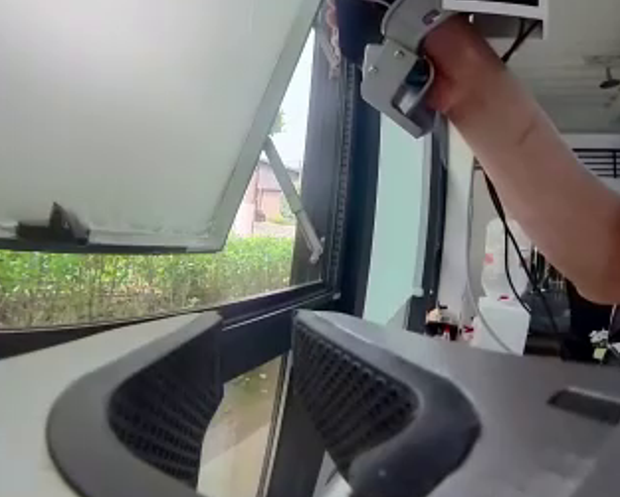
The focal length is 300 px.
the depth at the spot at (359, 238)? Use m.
0.599m.
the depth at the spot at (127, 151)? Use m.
0.447m.
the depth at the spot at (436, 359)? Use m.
0.082m.
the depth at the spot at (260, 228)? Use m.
0.732m.
